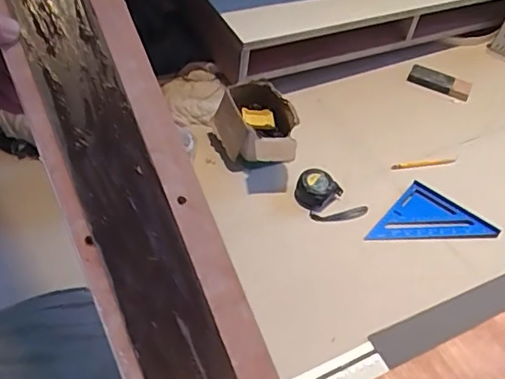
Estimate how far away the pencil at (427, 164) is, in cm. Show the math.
Edge pixels: (391, 167), (455, 160)
True size across the line of sight ~ 14.0 cm
Apparent size = sqrt((455 - 391)**2 + (167 - 160)**2) = 64 px
Focal length ~ 530 px
Depth = focal length * true size / apparent size = 530 * 14.0 / 64 = 115.9 cm
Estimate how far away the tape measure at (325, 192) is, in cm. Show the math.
Edge pixels: (302, 172), (356, 218)
True size across the line of sight ~ 13.8 cm
Apparent size = sqrt((356 - 302)**2 + (218 - 172)**2) = 71 px
Depth = focal length * true size / apparent size = 530 * 13.8 / 71 = 103.0 cm
